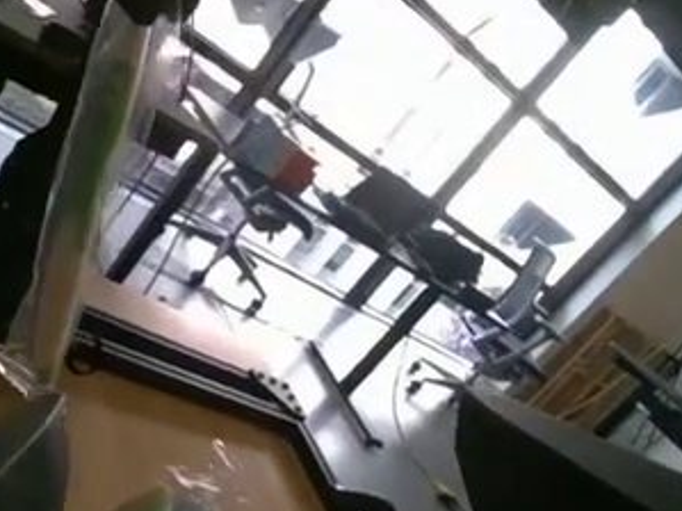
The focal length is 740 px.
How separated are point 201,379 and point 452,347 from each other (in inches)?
147.77

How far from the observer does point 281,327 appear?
381.4 centimetres

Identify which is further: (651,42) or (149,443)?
(651,42)

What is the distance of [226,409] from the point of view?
759 mm

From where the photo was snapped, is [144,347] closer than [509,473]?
No

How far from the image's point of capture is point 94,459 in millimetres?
541

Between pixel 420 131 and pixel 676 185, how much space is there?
1.737m

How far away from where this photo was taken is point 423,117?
14.320 ft

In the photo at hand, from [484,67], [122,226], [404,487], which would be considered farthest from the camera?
[484,67]

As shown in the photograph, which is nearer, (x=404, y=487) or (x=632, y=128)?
(x=404, y=487)

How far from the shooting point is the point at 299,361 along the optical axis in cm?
360.9

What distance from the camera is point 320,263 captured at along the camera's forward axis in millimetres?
4163

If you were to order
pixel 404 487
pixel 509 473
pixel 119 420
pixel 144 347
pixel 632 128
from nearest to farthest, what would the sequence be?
1. pixel 509 473
2. pixel 119 420
3. pixel 144 347
4. pixel 404 487
5. pixel 632 128

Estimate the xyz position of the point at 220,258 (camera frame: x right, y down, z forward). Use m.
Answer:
(-0.634, 0.018, 3.794)

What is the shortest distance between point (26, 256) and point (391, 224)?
8.032 ft

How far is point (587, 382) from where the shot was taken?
474.4cm

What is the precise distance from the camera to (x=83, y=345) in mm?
634

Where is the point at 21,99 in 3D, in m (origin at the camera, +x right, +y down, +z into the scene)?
(-0.415, -0.206, 0.913)

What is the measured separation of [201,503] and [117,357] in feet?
1.411

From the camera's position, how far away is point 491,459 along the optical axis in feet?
0.326

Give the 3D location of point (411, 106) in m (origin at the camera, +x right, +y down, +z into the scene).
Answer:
(0.373, -0.833, 4.307)

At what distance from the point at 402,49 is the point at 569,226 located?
1.709 meters

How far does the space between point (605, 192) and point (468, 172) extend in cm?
98.7
